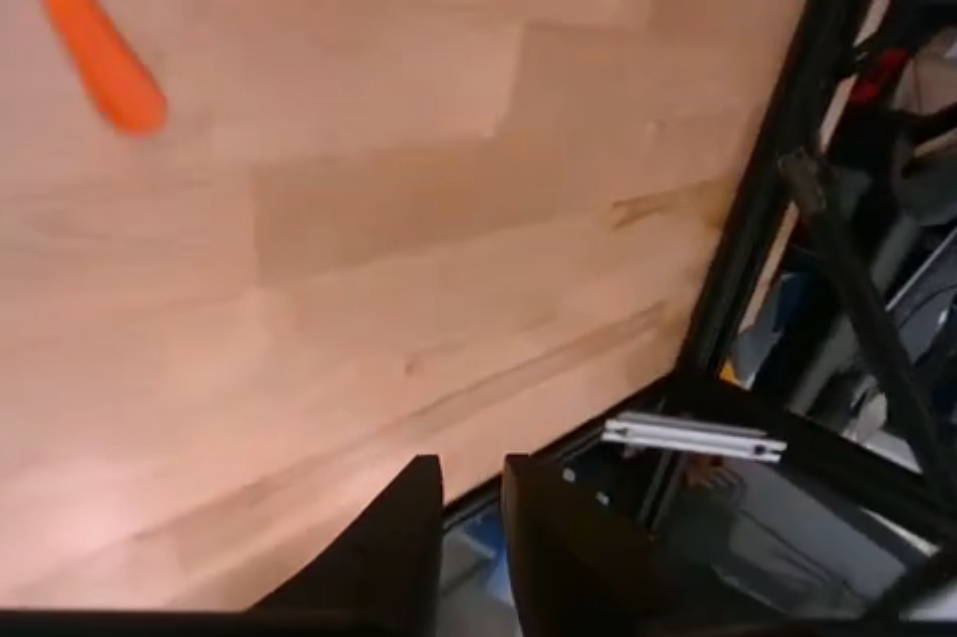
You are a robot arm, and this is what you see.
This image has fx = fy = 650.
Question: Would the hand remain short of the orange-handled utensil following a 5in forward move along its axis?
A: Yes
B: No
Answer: B

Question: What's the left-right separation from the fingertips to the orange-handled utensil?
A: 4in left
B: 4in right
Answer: A

